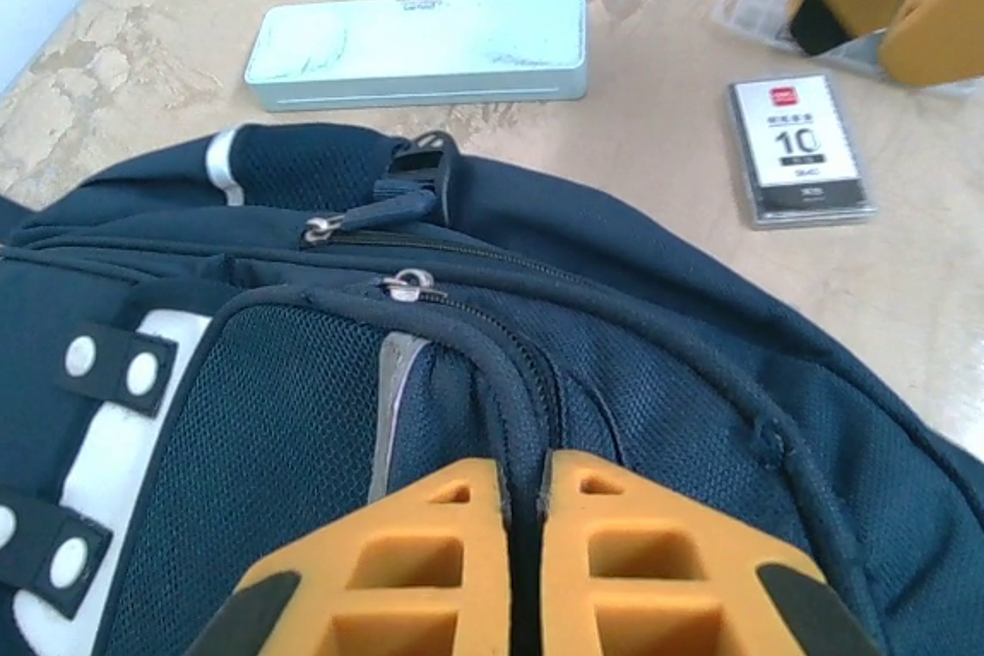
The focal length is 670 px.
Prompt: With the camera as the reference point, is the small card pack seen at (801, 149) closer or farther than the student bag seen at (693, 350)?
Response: farther

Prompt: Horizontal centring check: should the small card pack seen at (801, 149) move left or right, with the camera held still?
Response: left

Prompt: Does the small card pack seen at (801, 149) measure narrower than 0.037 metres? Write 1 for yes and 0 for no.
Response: 0

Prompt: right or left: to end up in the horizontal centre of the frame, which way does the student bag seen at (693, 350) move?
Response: left

